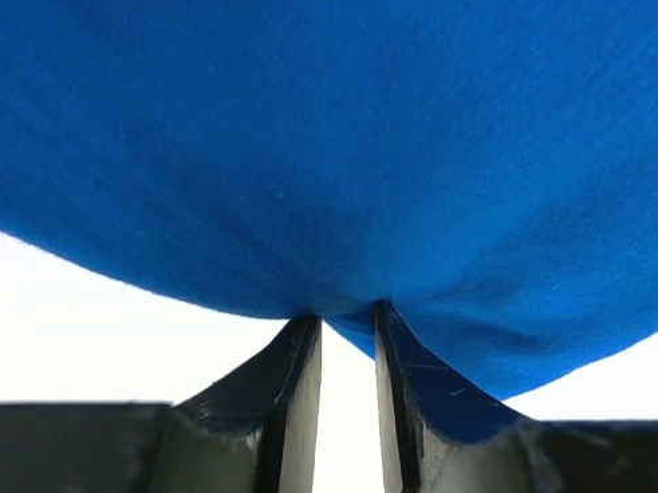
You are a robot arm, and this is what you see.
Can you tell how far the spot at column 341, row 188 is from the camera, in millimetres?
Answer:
115 millimetres
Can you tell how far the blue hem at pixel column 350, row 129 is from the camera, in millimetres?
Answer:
106 millimetres
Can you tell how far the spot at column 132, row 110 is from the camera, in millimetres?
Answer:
101 millimetres
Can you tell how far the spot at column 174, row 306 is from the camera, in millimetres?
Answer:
143 millimetres
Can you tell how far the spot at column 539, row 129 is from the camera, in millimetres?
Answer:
106 millimetres
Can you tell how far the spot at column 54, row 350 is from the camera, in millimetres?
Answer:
148 millimetres
